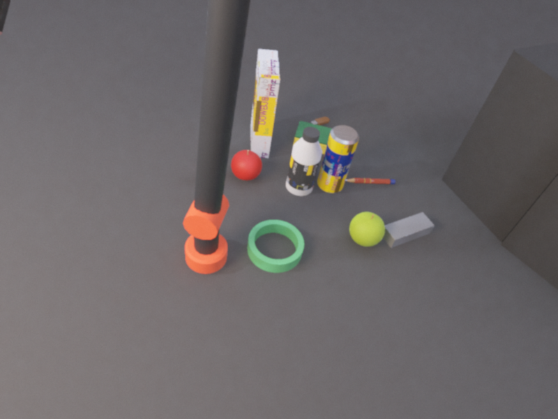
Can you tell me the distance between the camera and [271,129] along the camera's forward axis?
876 millimetres

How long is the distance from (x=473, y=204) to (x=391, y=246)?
22.0cm

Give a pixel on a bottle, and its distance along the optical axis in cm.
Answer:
(304, 163), 80.8 cm

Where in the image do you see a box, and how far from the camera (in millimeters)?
[264,102], 828 millimeters

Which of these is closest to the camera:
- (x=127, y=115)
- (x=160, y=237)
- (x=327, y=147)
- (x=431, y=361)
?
(x=431, y=361)

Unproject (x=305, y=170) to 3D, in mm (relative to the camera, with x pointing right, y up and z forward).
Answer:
(50, 73, 820)

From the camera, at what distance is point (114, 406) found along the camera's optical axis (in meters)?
0.57

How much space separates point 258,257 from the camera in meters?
0.73

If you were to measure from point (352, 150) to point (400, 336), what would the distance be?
0.33 m

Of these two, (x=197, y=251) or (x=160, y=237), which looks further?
(x=160, y=237)

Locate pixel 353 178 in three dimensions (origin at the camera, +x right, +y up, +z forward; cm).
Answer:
(15.4, 6.4, 91.2)

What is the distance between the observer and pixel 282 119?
102.7cm

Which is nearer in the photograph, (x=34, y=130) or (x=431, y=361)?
(x=431, y=361)

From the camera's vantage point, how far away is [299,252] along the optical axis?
2.458 ft

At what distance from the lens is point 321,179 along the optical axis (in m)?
0.87

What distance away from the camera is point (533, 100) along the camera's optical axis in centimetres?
72.6

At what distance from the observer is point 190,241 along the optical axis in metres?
0.72

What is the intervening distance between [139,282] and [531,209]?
673 millimetres

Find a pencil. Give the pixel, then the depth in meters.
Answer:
[372, 181], 0.914 meters

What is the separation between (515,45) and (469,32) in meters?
0.15
